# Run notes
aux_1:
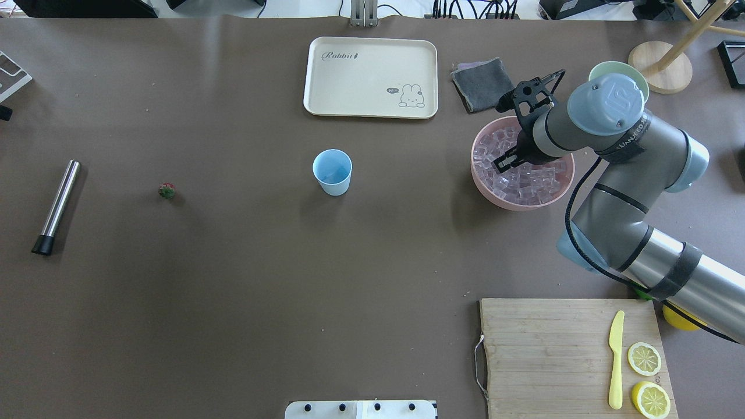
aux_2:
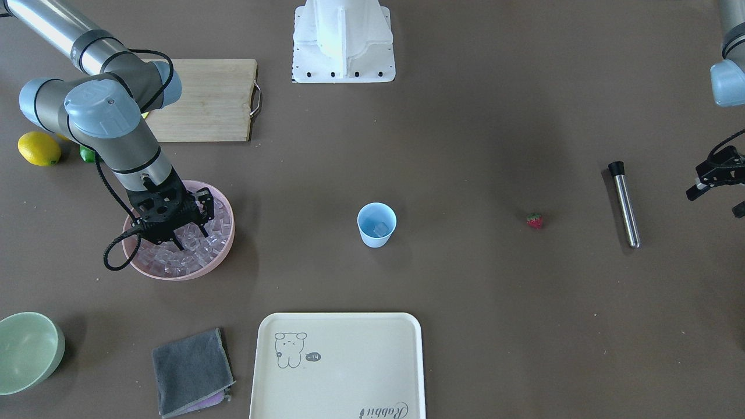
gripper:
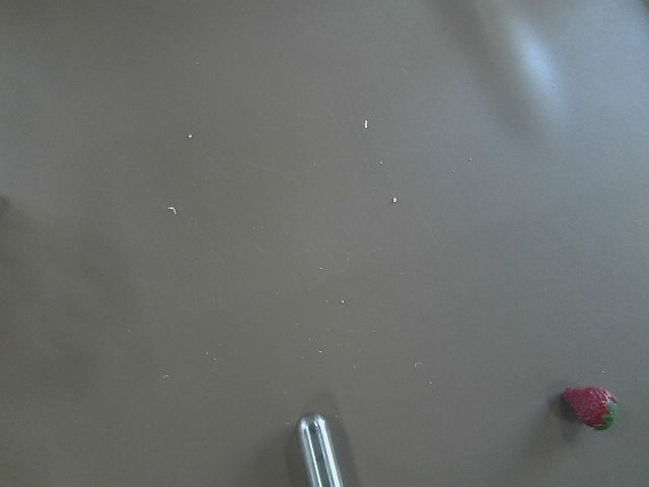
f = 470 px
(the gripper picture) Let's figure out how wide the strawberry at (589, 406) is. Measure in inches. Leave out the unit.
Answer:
1.3
